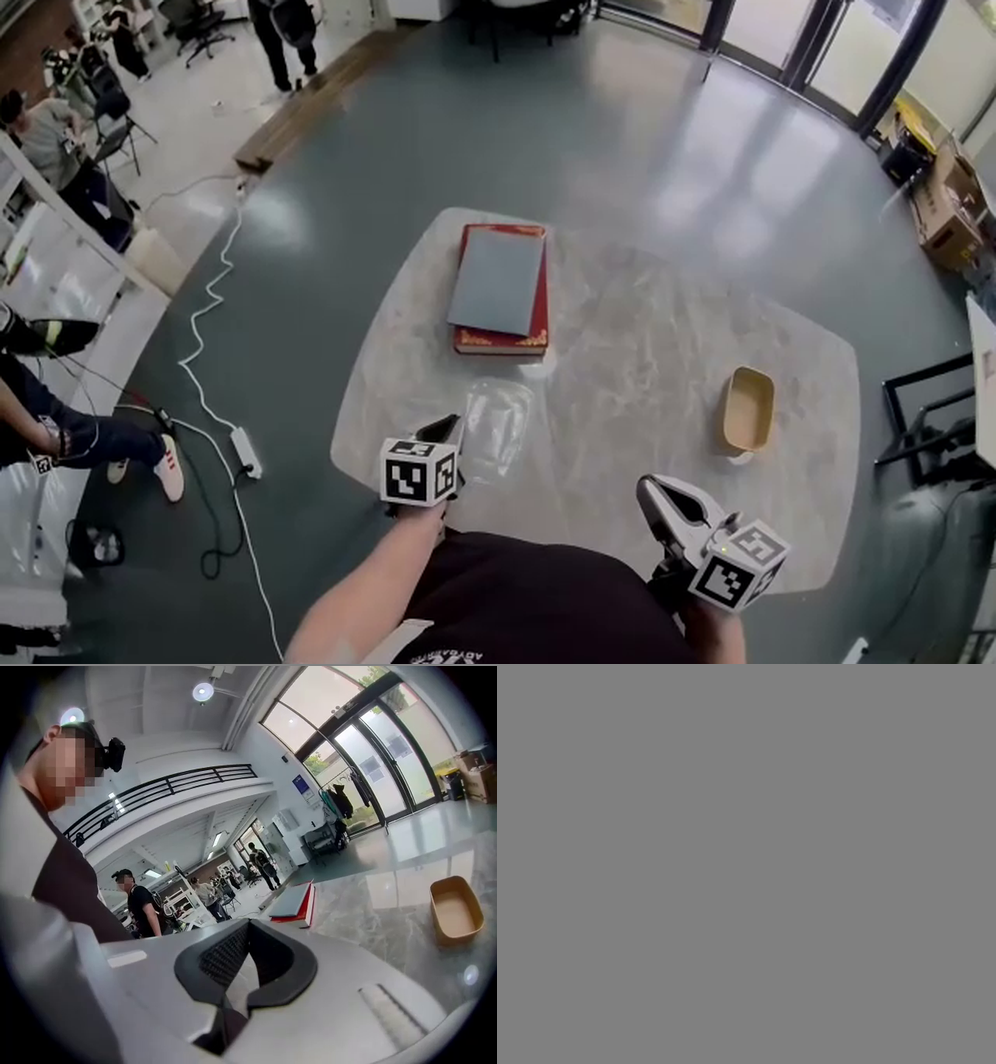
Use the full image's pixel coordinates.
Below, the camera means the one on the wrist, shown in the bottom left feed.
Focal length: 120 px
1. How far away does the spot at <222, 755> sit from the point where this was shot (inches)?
About 116.0in
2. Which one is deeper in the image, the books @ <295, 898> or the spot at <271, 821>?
The spot at <271, 821>
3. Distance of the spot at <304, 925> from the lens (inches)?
About 14.7in
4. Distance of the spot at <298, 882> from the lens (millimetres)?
About 2448mm
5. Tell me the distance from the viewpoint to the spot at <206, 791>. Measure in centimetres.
About 208.9cm
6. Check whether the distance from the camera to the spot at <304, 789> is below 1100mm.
No
